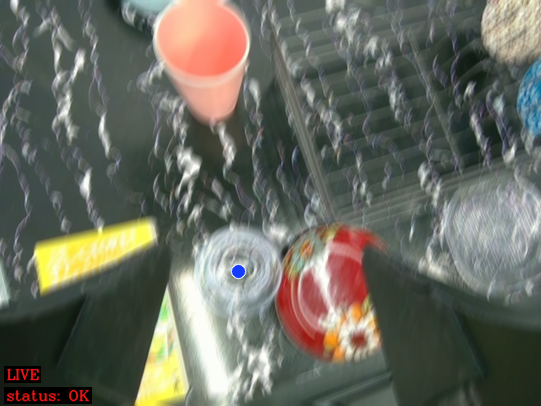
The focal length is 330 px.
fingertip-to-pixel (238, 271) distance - 26.0 cm
